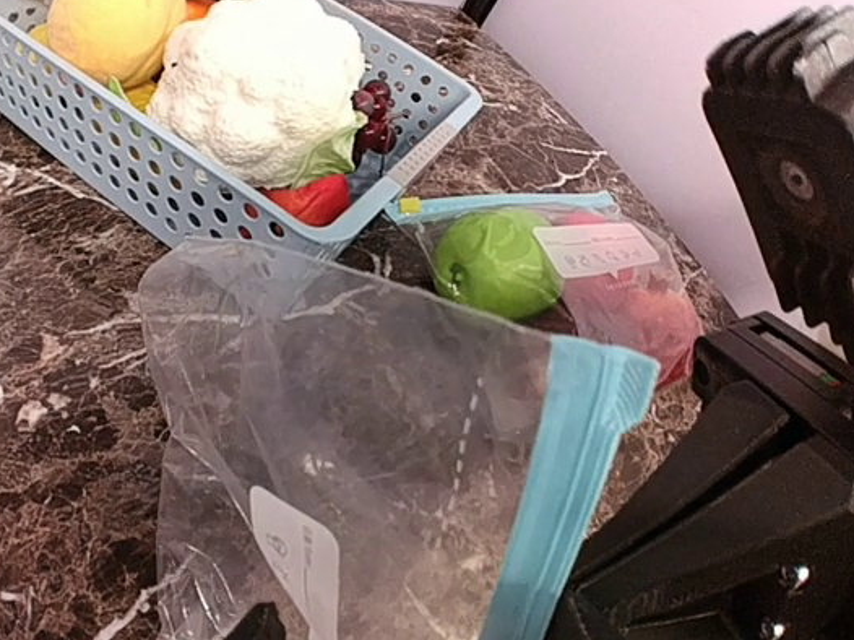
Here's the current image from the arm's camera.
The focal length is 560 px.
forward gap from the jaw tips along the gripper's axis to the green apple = 22 centimetres.
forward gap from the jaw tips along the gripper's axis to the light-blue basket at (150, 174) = 20 centimetres.
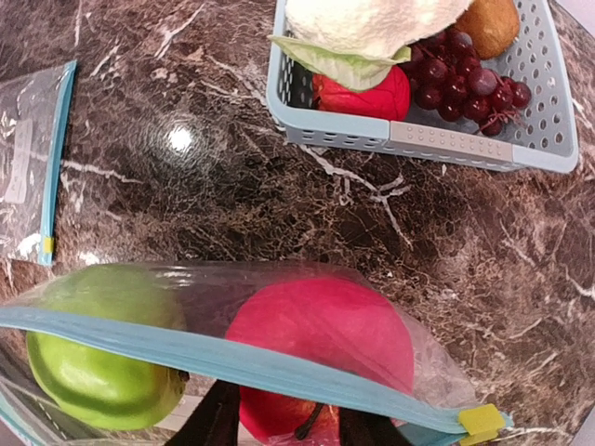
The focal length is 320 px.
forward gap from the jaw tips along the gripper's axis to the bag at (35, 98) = 21 centimetres.
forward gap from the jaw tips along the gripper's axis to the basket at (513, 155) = 9 centimetres.
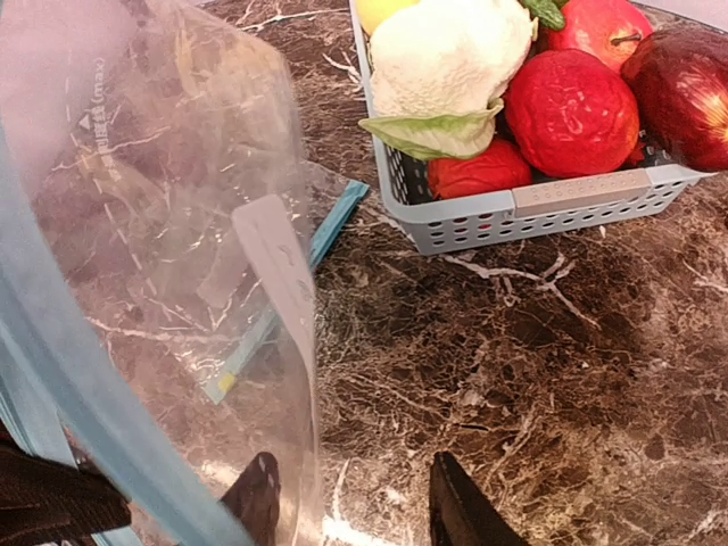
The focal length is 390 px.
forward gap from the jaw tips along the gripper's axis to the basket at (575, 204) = 11 centimetres.
